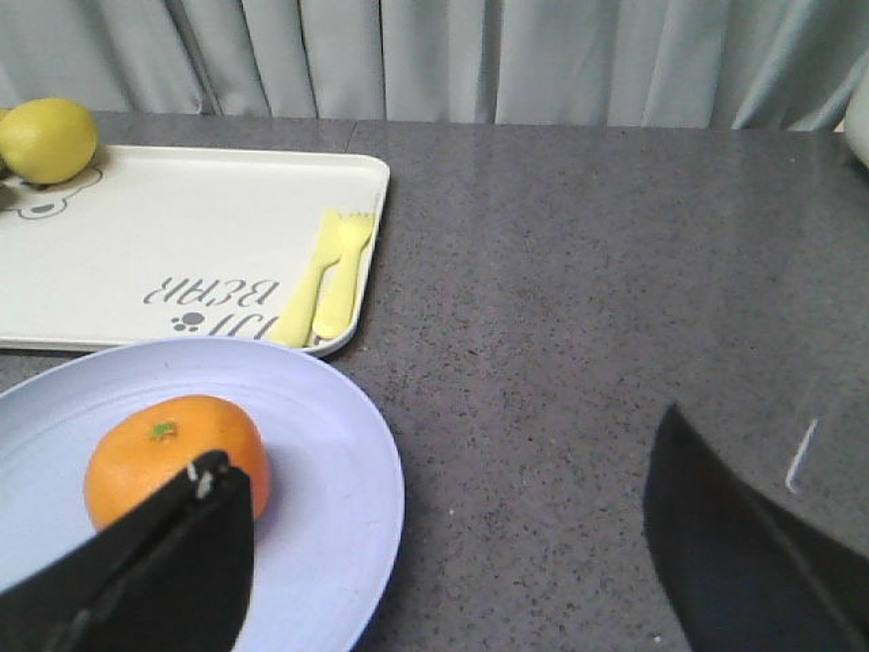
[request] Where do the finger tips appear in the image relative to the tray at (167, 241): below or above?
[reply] below
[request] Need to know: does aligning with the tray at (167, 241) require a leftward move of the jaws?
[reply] yes
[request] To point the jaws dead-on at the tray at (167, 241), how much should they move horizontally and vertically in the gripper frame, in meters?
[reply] 0.200 to the left / 0.056 down
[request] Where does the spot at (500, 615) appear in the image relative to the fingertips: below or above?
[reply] below
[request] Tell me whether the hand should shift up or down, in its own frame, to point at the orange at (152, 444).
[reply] down
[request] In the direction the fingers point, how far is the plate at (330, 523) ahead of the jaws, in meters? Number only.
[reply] 0.155
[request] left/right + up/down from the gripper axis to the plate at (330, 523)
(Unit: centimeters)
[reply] 5.0 to the left / 12.8 down
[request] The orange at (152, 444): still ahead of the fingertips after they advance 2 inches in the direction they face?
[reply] yes
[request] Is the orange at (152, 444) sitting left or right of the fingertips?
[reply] left
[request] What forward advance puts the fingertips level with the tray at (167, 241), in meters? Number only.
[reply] 0.385
